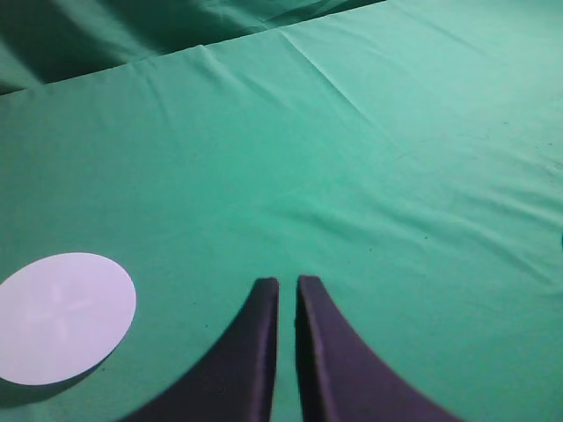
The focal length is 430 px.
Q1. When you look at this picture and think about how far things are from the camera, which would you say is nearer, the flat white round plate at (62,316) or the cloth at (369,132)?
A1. the flat white round plate

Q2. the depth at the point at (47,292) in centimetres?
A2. 36.2 centimeters

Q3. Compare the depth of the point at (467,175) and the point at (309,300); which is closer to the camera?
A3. the point at (309,300)

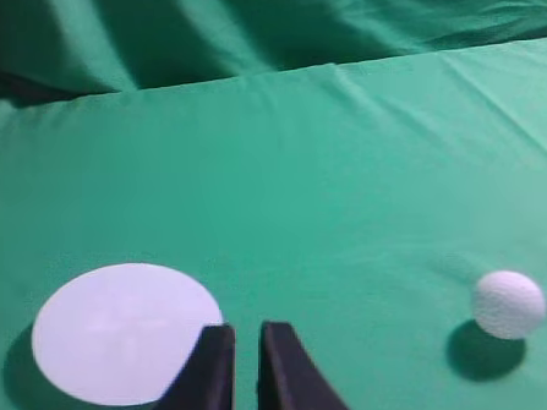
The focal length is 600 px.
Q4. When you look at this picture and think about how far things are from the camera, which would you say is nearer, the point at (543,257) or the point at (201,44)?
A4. the point at (543,257)

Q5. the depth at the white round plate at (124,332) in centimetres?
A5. 37.3 centimeters

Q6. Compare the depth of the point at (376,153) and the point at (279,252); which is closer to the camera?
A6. the point at (279,252)

